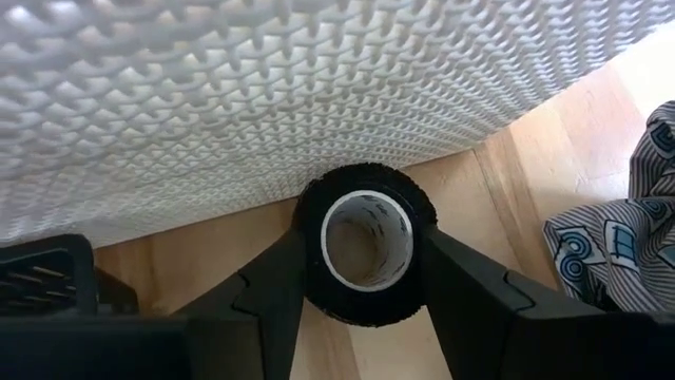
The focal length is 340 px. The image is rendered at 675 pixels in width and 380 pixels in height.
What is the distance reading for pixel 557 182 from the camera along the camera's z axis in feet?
0.55

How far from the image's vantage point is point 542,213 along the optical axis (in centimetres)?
16.3

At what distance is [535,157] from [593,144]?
0.109 ft

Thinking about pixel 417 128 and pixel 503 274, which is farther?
pixel 417 128

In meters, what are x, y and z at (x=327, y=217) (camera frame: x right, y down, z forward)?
(-0.003, 0.009, 0.107)

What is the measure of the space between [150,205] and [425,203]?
0.284 ft

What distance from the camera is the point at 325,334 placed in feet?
0.48

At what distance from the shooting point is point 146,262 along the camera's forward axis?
0.501 feet

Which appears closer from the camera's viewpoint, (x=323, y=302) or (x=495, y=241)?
(x=323, y=302)

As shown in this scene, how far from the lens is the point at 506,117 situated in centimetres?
12.8

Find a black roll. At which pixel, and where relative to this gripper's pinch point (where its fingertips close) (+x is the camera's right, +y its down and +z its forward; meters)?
[366,183], offset (-0.001, -0.020, 0.003)

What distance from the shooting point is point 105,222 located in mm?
109

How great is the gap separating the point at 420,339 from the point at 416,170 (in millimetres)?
75

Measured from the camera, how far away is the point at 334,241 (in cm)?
15.4

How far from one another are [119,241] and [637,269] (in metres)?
0.19

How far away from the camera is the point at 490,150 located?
0.17 m

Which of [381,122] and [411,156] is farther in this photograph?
[411,156]

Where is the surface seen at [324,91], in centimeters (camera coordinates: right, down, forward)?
(-0.2, -1.9, 6.6)
